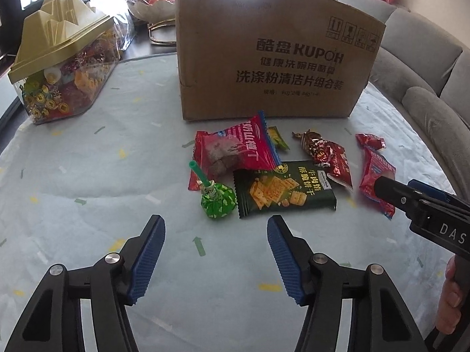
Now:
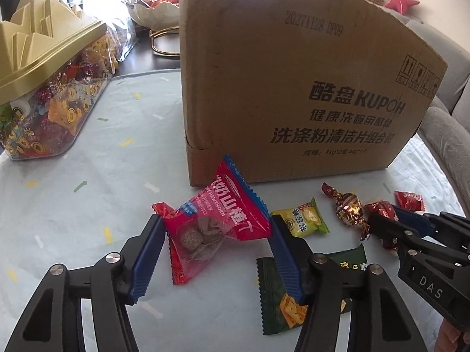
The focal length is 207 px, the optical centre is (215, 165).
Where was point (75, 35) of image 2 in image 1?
[93, 24]
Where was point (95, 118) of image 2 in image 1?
[108, 88]
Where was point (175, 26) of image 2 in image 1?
[170, 18]
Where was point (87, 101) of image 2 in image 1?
[101, 76]
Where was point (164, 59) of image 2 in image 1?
[160, 47]
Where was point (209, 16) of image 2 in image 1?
[192, 6]
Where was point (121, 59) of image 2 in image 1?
[123, 48]
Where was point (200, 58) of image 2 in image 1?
[188, 28]
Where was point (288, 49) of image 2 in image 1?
[237, 20]
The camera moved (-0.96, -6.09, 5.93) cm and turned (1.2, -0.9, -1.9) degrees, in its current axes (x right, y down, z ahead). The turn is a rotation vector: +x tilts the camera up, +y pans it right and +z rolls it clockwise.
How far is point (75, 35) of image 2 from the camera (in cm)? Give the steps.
Same point in image 1: (93, 24)
Lens distortion: too large to triangulate
Depth by eye ≈ 16.1 cm
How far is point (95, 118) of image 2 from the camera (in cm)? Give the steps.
Same point in image 1: (108, 88)
Lens distortion: too large to triangulate
Depth by eye ≈ 21.6 cm
